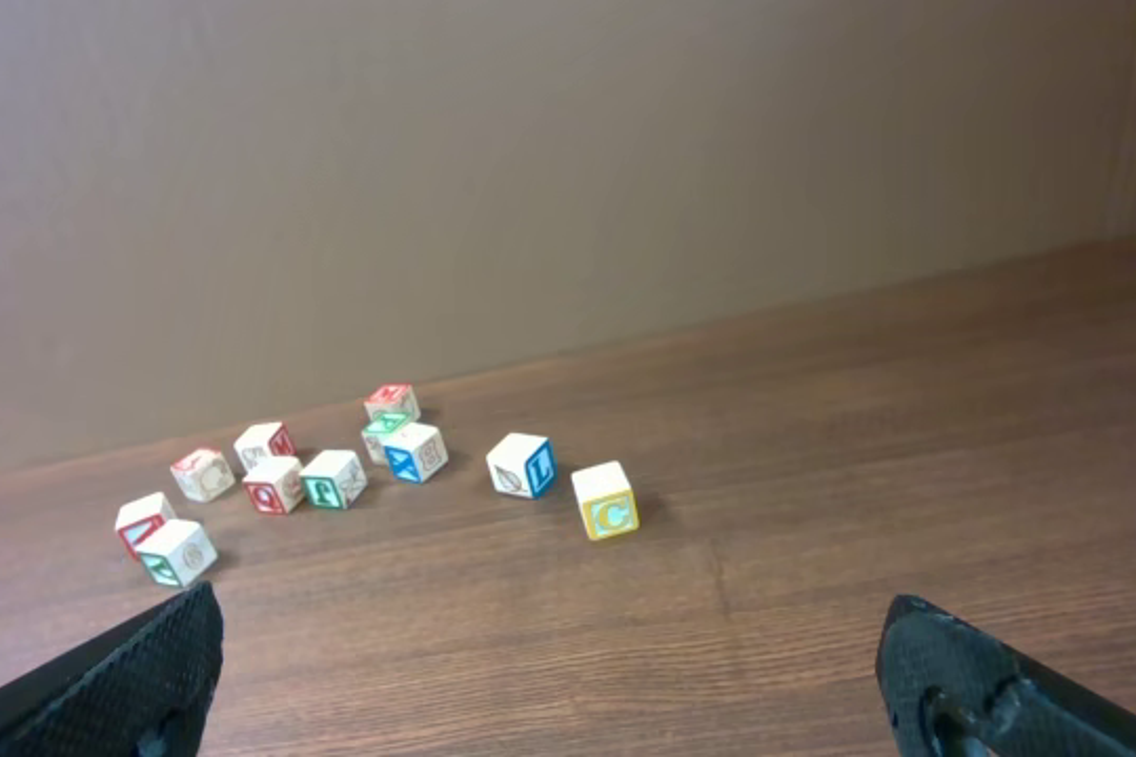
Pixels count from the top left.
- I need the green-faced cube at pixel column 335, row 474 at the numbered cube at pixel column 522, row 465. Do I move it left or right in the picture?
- right
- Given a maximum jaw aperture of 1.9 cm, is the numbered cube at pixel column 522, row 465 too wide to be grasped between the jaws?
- yep
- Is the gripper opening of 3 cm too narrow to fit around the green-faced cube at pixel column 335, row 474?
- yep
